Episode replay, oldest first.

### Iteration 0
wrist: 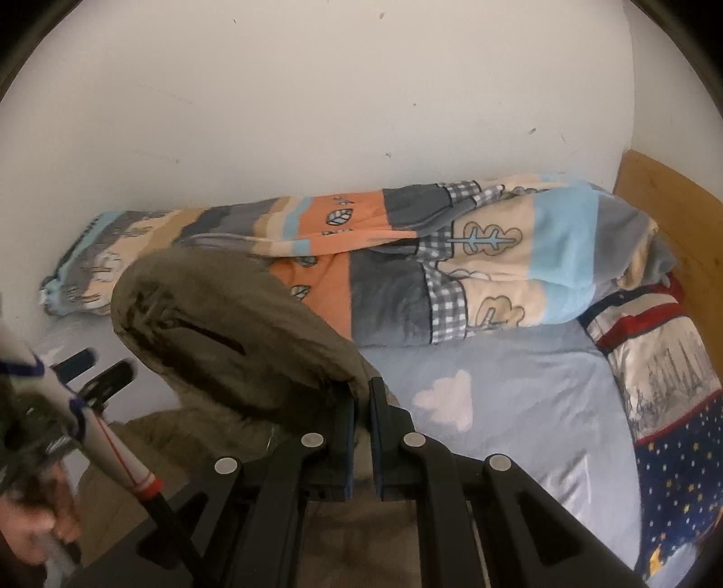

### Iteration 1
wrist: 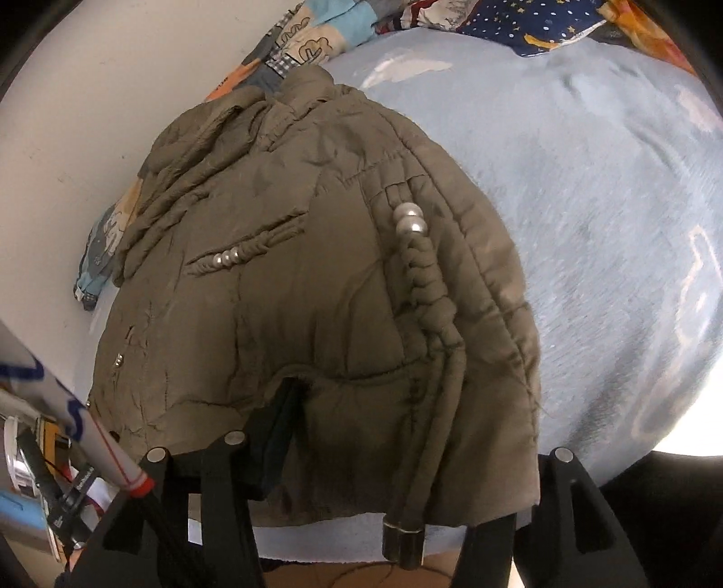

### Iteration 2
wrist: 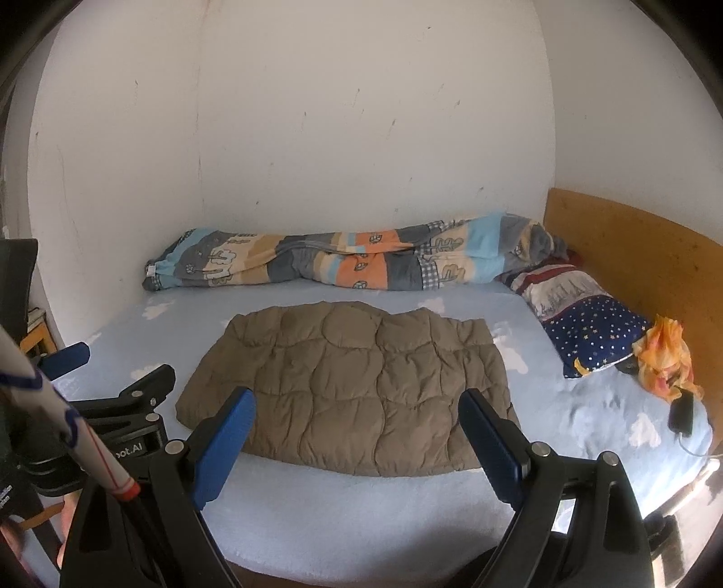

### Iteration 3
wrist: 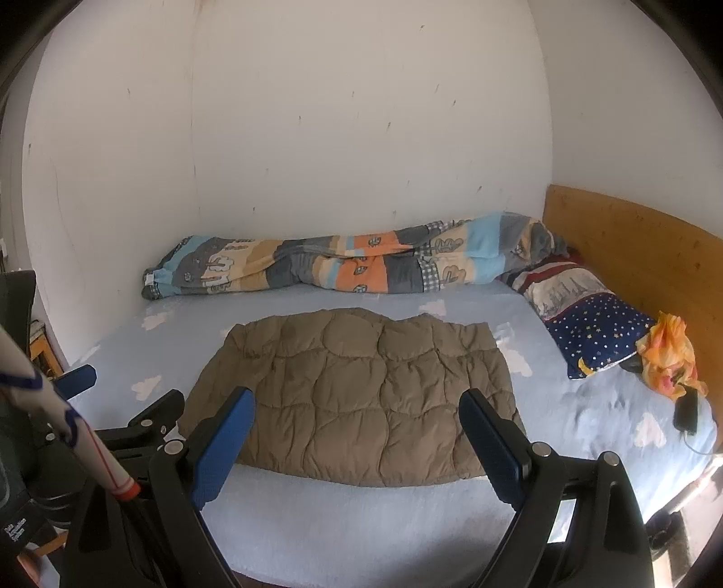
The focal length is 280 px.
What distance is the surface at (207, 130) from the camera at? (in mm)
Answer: 1136 millimeters
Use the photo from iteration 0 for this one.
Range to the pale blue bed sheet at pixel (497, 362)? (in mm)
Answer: 402 millimeters
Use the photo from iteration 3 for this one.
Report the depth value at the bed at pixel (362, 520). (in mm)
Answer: 298 millimeters
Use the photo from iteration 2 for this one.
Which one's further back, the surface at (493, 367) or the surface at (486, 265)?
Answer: the surface at (486, 265)
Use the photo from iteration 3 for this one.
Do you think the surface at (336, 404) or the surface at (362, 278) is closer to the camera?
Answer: the surface at (336, 404)
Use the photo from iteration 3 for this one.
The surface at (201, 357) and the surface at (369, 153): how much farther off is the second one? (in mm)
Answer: 548 millimeters
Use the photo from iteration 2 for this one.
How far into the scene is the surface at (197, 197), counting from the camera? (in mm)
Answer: 1314 millimeters
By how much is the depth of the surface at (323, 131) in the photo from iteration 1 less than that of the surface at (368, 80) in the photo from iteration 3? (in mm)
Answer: 822 millimeters
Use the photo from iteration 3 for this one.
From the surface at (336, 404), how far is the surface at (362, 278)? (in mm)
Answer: 609 millimeters
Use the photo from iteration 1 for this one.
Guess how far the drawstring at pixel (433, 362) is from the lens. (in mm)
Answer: 84 millimeters
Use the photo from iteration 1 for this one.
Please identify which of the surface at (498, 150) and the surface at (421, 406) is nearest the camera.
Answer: the surface at (421, 406)
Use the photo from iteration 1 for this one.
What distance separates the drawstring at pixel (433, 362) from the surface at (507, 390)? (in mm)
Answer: 25 millimeters
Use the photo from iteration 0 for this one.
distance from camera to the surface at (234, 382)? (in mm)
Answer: 158 millimeters
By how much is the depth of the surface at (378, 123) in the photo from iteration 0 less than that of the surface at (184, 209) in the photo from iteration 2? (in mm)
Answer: 564 millimeters
